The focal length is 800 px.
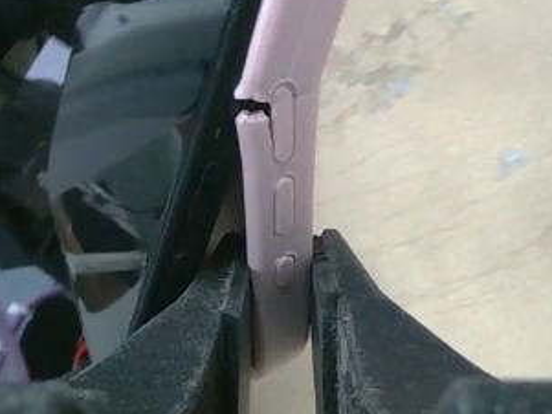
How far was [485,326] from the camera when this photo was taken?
0.326m

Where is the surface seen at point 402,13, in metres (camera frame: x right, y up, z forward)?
(0.080, 0.123, 0.499)

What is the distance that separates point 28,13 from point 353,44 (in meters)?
0.270

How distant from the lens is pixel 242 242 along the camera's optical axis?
0.132m

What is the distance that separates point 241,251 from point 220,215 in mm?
11

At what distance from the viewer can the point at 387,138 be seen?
434 millimetres

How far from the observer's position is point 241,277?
0.119m

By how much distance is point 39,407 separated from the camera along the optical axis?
0.118 ft

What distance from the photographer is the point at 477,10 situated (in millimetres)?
453

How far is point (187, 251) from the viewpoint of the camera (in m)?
0.139

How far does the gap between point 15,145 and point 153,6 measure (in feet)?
0.845

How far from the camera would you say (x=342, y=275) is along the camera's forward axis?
11.6cm

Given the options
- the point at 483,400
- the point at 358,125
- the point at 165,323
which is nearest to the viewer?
the point at 483,400

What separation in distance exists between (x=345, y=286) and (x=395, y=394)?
36 millimetres

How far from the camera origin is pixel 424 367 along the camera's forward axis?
8.4 cm

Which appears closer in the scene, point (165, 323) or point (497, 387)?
point (497, 387)

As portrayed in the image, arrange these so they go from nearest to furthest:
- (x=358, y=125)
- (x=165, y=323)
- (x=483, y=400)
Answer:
1. (x=483, y=400)
2. (x=165, y=323)
3. (x=358, y=125)

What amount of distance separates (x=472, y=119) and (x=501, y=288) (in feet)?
0.347

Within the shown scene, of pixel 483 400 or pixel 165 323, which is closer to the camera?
pixel 483 400

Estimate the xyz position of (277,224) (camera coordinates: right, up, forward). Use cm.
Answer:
(0.0, -0.3, 12.8)

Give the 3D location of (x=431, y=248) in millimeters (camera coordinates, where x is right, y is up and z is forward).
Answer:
(72, -19, 369)
